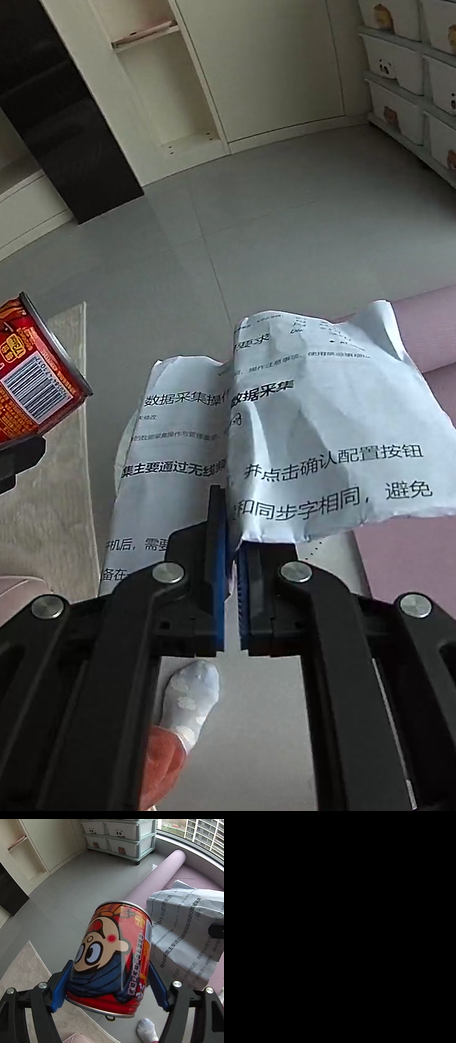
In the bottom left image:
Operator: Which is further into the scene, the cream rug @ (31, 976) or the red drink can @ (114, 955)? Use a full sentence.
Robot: Between the cream rug @ (31, 976) and the red drink can @ (114, 955), the one lying at greater depth is the cream rug.
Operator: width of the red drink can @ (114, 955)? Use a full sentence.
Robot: The real-world width of the red drink can @ (114, 955) is close to 5.7 cm.
